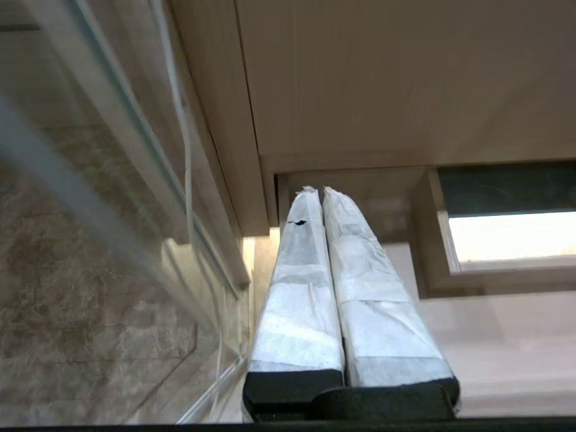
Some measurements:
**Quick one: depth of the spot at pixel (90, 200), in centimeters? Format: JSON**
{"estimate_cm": 25.1}

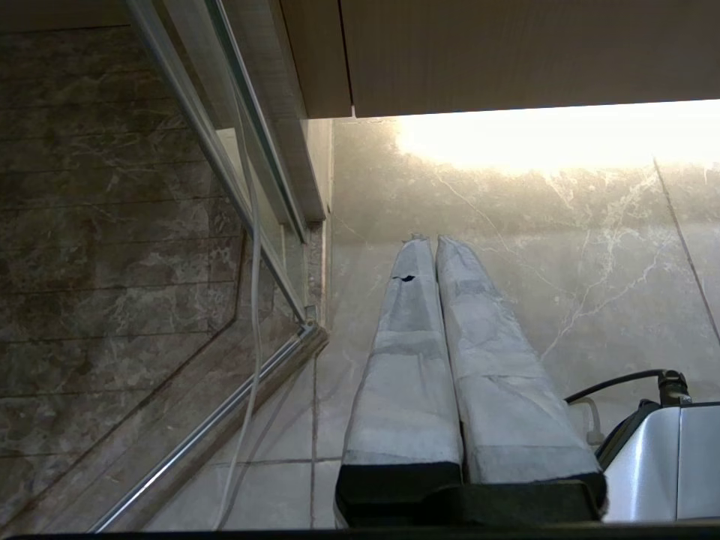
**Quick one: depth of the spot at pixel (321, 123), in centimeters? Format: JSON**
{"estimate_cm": 64.9}

